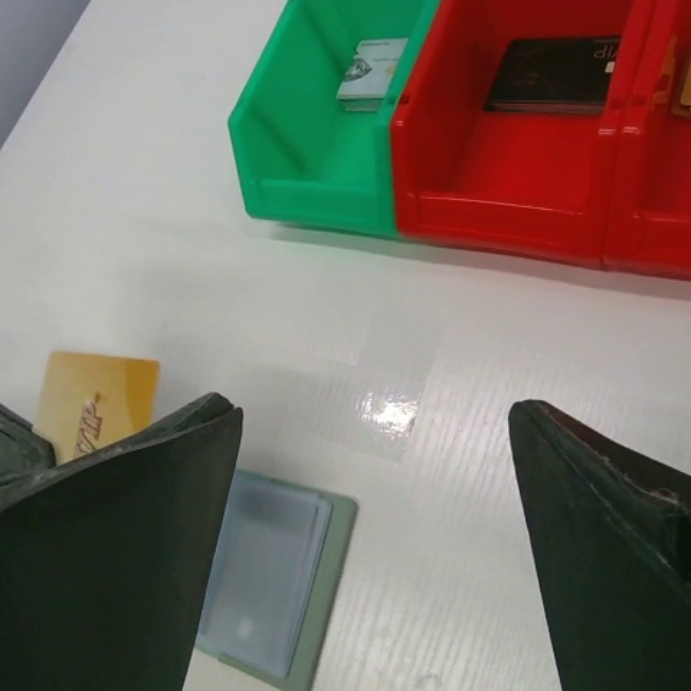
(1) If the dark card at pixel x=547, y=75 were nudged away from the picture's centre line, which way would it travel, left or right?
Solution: right
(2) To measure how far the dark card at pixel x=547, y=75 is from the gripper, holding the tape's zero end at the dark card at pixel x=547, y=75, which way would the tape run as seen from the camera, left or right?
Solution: left
